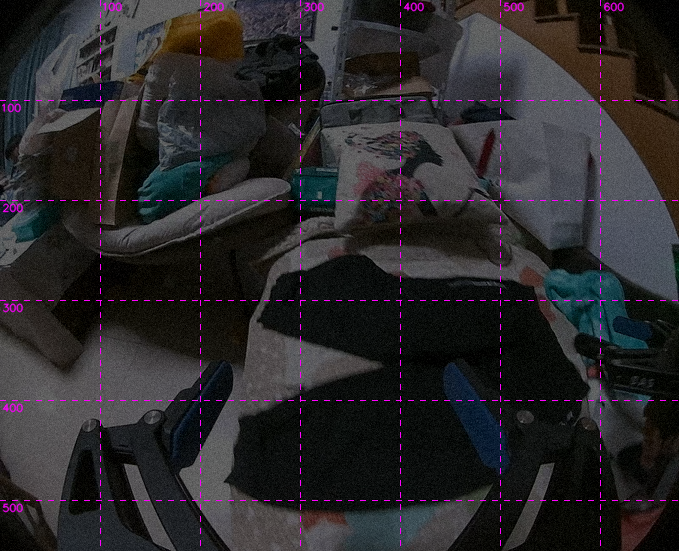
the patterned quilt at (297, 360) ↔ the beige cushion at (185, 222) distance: 36.3 centimeters
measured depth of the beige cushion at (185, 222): 45.3 centimeters
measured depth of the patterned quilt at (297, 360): 33.0 centimeters
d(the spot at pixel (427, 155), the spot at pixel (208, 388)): 56.4 centimeters
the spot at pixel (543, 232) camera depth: 50.8 centimeters
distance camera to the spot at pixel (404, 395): 28.0 centimeters
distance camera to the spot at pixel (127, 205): 46.5 centimeters
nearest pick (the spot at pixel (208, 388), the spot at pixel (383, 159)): the spot at pixel (208, 388)
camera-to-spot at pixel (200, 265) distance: 106.4 centimeters
